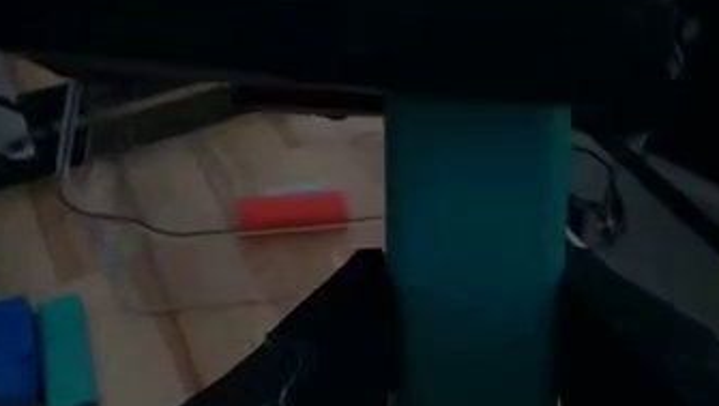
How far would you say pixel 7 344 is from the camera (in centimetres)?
39.9

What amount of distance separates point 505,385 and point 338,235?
0.409 m

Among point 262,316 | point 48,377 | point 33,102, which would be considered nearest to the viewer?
point 48,377

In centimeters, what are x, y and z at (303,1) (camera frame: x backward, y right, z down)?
(-7.7, -0.6, -2.2)

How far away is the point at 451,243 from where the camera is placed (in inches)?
3.57

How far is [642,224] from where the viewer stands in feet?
5.604

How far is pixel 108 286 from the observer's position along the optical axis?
1.520 feet

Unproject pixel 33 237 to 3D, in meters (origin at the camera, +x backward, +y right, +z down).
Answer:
(-0.486, -0.219, 0.022)

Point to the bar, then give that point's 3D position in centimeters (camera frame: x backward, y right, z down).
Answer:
(477, 254), at (-9.1, 1.6, 0.7)

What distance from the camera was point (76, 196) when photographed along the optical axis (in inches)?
20.20

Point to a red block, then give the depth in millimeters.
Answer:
[292,209], 502 millimeters

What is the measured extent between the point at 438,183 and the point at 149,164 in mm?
481

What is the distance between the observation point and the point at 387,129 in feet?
0.294

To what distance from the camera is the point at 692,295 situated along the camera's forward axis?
1565 mm

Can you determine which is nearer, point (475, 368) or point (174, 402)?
point (475, 368)

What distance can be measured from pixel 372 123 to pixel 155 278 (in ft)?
0.718

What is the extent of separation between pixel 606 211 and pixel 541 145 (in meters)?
1.726

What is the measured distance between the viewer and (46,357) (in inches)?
16.05

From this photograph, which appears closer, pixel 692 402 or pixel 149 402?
pixel 692 402
